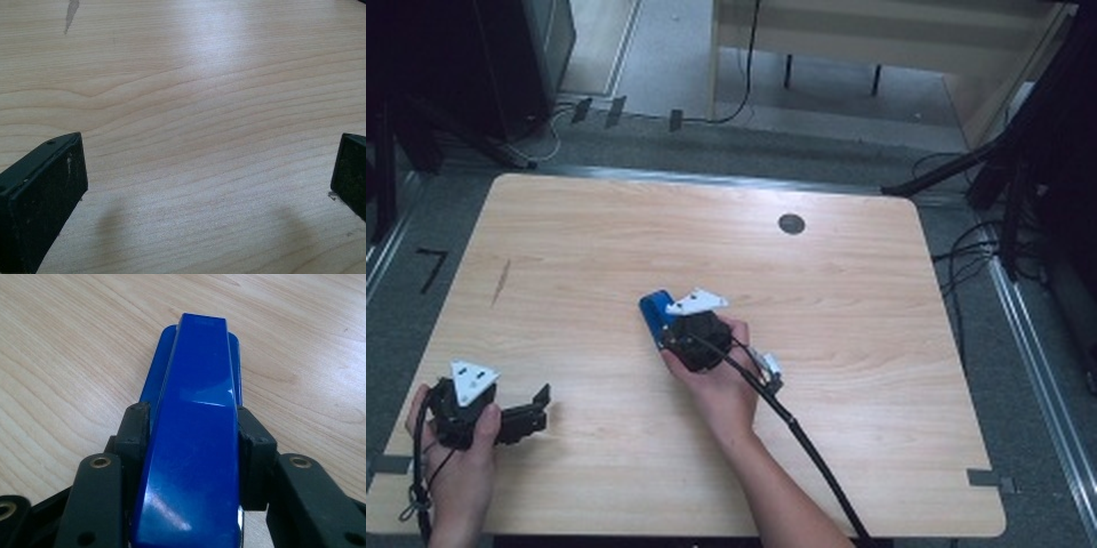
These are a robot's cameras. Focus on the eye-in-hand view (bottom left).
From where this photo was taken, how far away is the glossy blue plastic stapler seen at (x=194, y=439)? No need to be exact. 8 centimetres
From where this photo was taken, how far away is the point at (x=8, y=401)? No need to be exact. 13 centimetres
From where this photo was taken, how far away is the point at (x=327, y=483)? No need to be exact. 6 centimetres
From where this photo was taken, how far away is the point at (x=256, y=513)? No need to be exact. 11 centimetres
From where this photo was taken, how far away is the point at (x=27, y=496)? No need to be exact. 11 centimetres
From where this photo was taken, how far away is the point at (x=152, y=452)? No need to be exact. 7 centimetres
